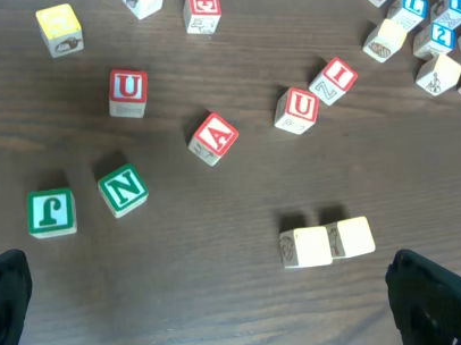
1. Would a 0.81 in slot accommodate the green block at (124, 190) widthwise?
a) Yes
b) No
b
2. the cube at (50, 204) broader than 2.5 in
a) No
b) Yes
a
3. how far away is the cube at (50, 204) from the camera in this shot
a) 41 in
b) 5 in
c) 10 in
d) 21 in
c
